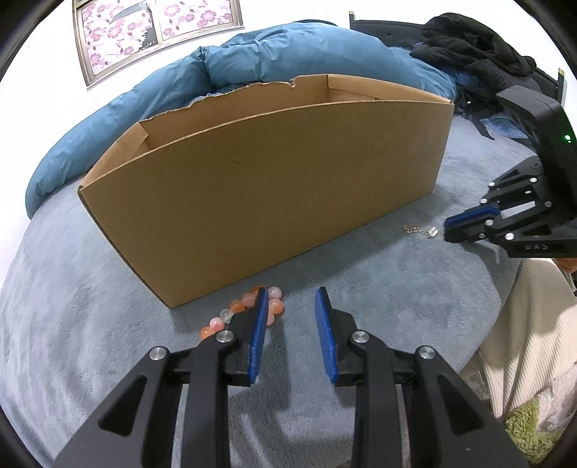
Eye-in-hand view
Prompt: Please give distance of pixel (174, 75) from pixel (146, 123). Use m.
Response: About 0.419 meters.

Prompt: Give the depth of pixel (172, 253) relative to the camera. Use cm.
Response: About 11.8 centimeters.

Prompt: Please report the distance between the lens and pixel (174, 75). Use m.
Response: About 0.434 meters.

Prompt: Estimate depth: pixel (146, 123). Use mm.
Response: About 213 millimeters.

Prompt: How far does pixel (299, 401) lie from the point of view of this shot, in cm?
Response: About 9.9 centimeters.

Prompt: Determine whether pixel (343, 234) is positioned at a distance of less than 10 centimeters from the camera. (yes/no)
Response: No.

